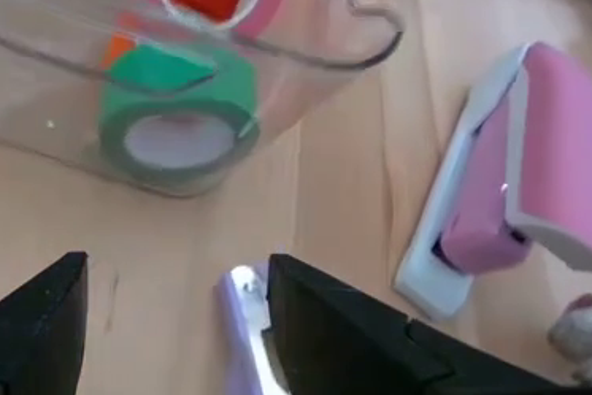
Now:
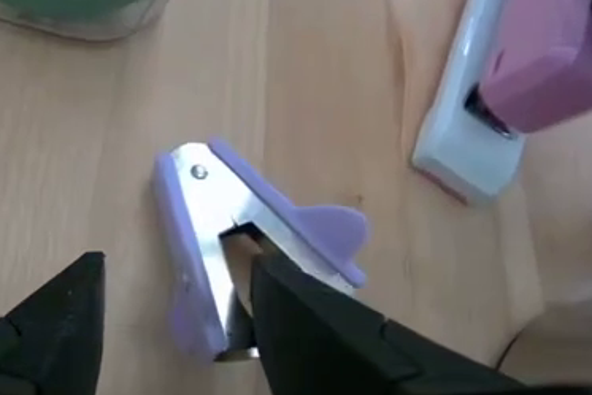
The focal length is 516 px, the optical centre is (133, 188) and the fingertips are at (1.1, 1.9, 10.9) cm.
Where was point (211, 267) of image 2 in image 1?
[256, 350]
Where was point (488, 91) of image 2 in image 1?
[445, 244]
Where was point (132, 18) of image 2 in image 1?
[208, 183]
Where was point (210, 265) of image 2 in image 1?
[255, 349]
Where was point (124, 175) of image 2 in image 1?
[200, 289]
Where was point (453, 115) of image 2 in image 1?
[423, 253]
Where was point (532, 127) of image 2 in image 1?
[476, 271]
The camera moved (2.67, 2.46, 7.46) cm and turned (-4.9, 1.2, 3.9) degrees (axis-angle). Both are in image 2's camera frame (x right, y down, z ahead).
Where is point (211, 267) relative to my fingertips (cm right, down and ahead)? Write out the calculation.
Same point in image 1: (256, 350)
Lens distortion: small
With the camera's turn undone = (256, 350) rotated by (4.9, -1.2, -3.9) degrees = (251, 294)
Disparity in x = 251 - 211 = 40 px
Pixels from centre = 251 - 133 = 118 px
Depth = (focal length · move right - pixels from centre · move ahead) / disparity = (516 · 2.67 - 118 · 7.46) / 40 = (1377.72 - 880.28) / 40 = 497.44 / 40 = 12.4 cm
Right of the camera = (x - centre x) · depth / focal length = (211 - 133) · 12.4 / 516 = 1.9 cm
Down from the camera = (y - centre y) · depth / focal length = (267 - 188) · 12.4 / 516 = 1.9 cm
Offset = (right, down, depth) - fingertips = (1.9, 1.9, 12.4) - (1.1, 1.9, 10.9) = (0.8, 0.0, 1.5) cm
If I closed now, would that point be between the fingertips? maybe
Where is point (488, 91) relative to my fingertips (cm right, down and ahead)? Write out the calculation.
Same point in image 1: (445, 244)
Lens distortion: small
With the camera's turn undone = (445, 244) rotated by (4.9, -1.2, -3.9) degrees = (431, 179)
Disparity in y = 179 - 91 = 88 px
Pixels from centre = 179 - 188 = -9 px
Depth = (focal length · move down - pixels from centre · move ahead) / disparity = (516 · 2.46 - (-9) · 7.46) / 88 = (1269.36 - (-67.14)) / 88 = 1336.5 / 88 = 15.2 cm
Right of the camera = (x - centre x) · depth / focal length = (488 - 133) · 15.2 / 516 = 10.5 cm
Down from the camera = (y - centre y) · depth / focal length = (91 - 188) · 15.2 / 516 = -2.9 cm
Offset = (right, down, depth) - fingertips = (10.5, -2.9, 15.2) - (1.1, 1.9, 10.9) = (9.4, -4.8, 4.3) cm
If I closed now, would that point be between the fingertips? no
